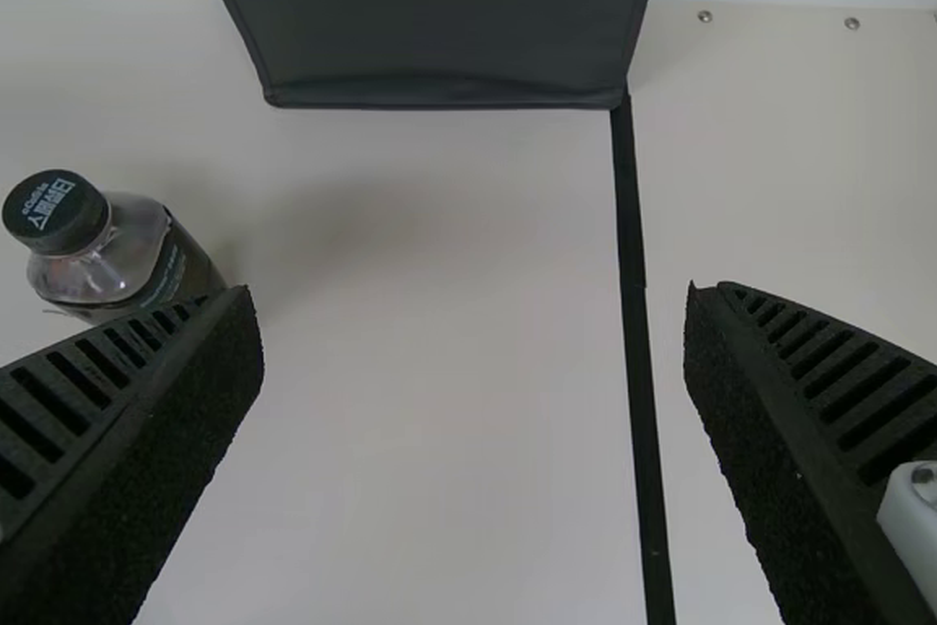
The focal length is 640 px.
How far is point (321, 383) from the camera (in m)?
0.430
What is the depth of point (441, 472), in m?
0.409
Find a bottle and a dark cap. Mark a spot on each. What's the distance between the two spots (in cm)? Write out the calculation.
Bottle: pixel (114, 254), depth ≈ 32.3 cm
Dark cap: pixel (56, 212), depth ≈ 29.6 cm
Gap in the image plane ≈ 2.2 cm
Depth gap = 32.3 − 29.6 = 2.7 cm
Straight-line distance = √(gap in the image plane² + depth gap²) = √(2.2² + 2.7²) = 3.5 cm
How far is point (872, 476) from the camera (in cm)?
7.2
